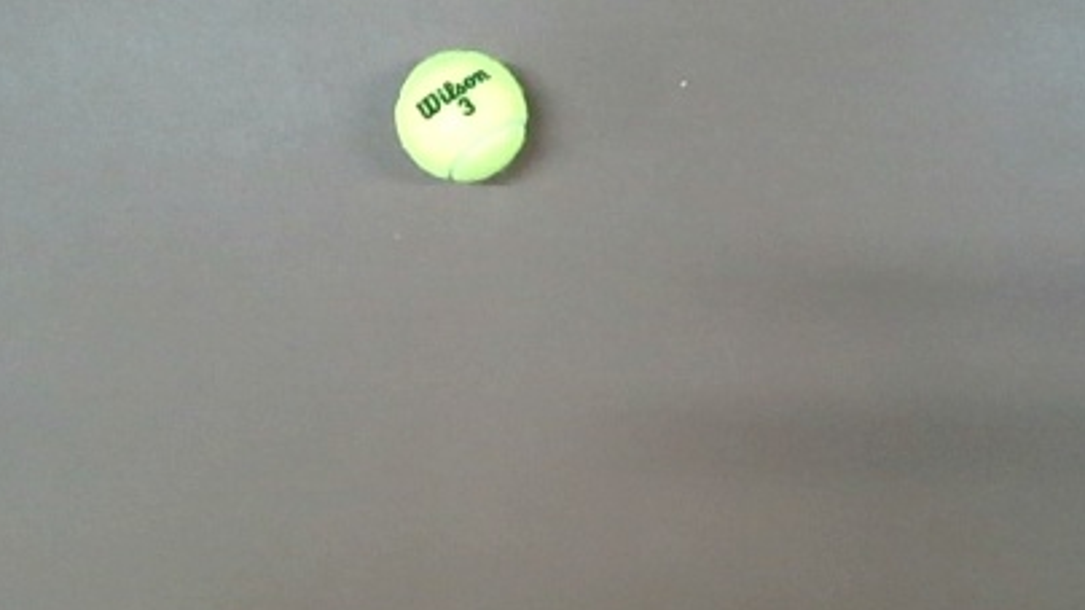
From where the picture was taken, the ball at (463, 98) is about 0.526 m away.
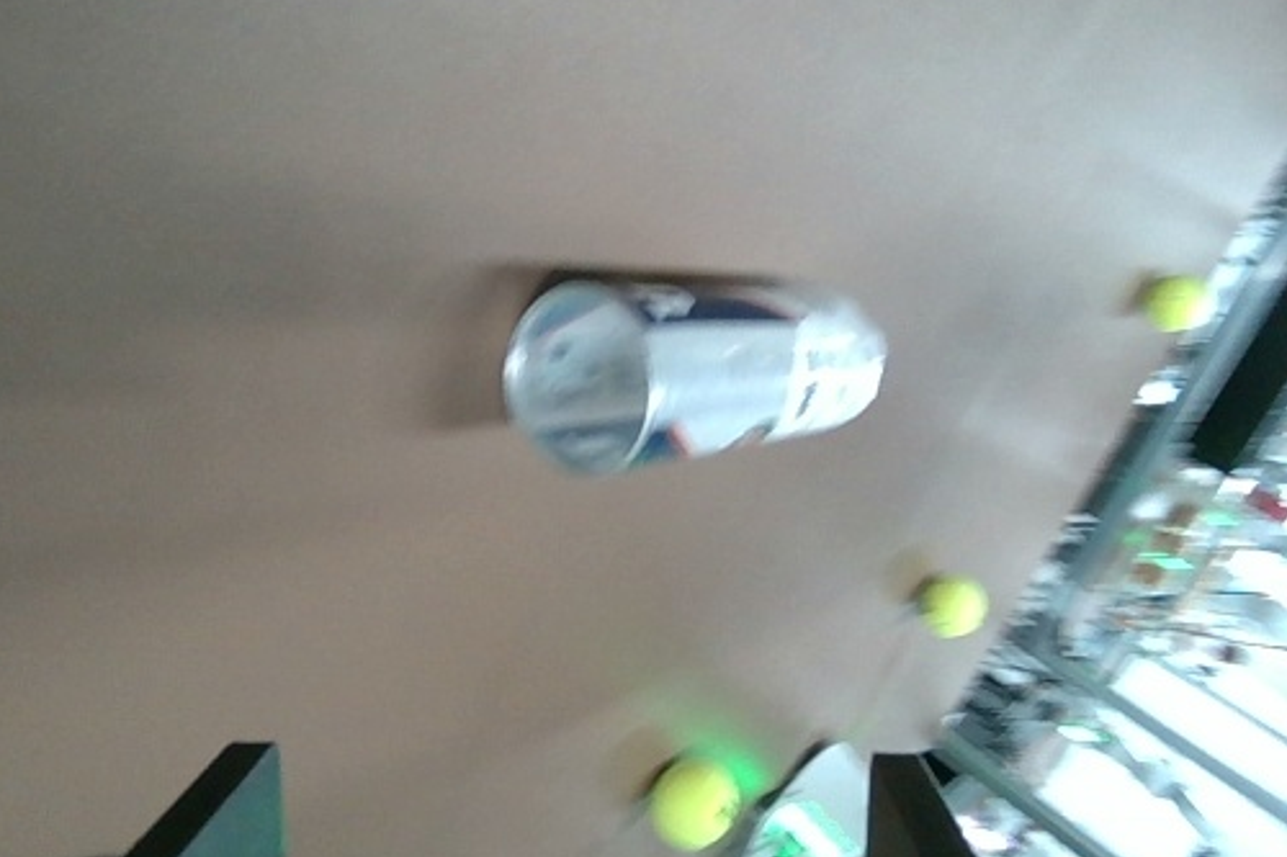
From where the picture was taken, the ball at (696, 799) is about 0.779 m away.
